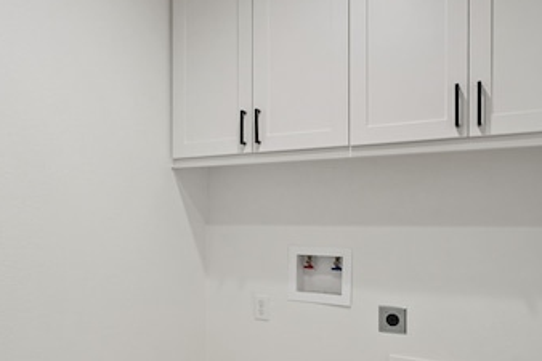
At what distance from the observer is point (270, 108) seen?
1.95m

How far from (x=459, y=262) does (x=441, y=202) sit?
0.26 m

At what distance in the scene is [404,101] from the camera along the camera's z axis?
1.74m

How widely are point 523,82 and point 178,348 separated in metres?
1.75

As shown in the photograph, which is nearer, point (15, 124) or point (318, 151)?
point (15, 124)

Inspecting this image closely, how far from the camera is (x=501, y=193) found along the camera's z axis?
1.88 meters

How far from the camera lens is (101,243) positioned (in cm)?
167

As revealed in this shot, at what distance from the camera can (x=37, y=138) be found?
57.2 inches

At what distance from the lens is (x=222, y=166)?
2.20 m

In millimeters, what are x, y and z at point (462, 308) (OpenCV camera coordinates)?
(784, 536, 1873)

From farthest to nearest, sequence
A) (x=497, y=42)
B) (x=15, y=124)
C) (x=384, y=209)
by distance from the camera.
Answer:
(x=384, y=209) > (x=497, y=42) > (x=15, y=124)

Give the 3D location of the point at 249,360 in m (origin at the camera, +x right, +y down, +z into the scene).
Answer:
(-0.11, 0.92, 2.20)

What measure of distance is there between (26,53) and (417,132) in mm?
1345

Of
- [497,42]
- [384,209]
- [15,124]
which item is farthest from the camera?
[384,209]

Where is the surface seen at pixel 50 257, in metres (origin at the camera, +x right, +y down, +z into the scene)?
(-0.75, 0.26, 1.45)

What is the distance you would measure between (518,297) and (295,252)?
0.93 metres

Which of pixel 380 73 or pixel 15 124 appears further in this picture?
pixel 380 73

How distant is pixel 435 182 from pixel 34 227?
1.57 m

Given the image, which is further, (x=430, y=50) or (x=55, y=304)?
(x=430, y=50)

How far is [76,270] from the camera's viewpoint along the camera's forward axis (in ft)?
5.06

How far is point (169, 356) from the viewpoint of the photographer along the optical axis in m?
2.00

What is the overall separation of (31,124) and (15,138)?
0.08 m

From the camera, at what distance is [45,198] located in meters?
1.46
